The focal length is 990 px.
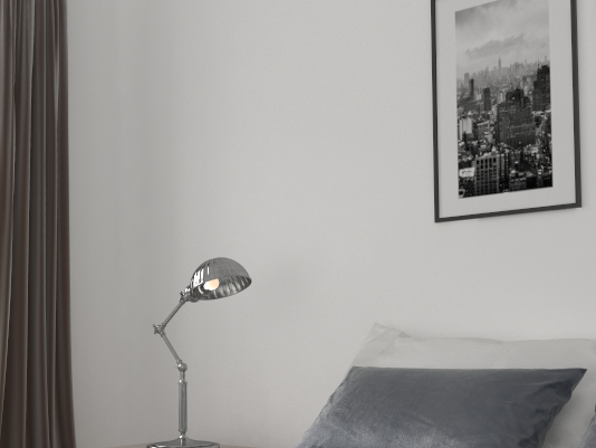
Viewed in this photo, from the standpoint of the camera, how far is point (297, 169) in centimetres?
397

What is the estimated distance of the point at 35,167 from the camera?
429 cm

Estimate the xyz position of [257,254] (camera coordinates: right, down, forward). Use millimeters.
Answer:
(-168, 125, 4077)

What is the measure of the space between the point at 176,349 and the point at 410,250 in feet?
4.27

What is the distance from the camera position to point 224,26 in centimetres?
432

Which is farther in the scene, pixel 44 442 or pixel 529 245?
pixel 44 442

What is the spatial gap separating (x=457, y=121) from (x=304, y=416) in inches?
50.3

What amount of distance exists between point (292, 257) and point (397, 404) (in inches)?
48.3

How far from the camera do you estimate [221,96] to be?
14.1ft

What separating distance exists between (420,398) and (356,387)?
27 cm

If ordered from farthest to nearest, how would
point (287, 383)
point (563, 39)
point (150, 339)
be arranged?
point (150, 339) > point (287, 383) > point (563, 39)

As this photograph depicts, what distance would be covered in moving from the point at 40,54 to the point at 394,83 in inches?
63.8

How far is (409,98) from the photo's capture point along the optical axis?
3.64 metres

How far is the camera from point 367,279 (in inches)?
145

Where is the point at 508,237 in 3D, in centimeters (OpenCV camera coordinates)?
(70, 5, 332)

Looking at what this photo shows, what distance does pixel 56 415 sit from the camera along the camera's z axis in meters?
4.27

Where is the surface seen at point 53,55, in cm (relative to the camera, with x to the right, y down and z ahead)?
(-107, -73, 439)

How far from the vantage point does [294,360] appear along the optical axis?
3897mm

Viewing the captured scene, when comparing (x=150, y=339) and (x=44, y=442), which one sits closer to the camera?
(x=44, y=442)

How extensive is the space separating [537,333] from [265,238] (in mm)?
1278

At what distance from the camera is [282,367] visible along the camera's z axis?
393 centimetres

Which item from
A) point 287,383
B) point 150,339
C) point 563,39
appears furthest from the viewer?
point 150,339
